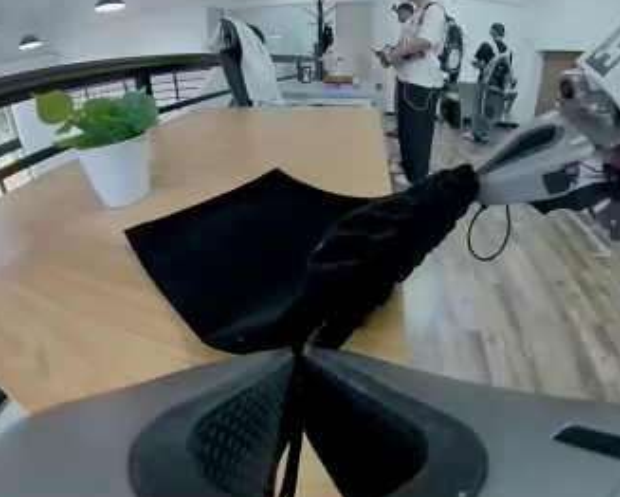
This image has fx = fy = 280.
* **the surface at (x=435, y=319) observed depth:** 4 feet.
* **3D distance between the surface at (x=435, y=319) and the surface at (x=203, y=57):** 6 feet.
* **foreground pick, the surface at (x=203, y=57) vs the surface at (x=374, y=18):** The surface at (x=203, y=57).
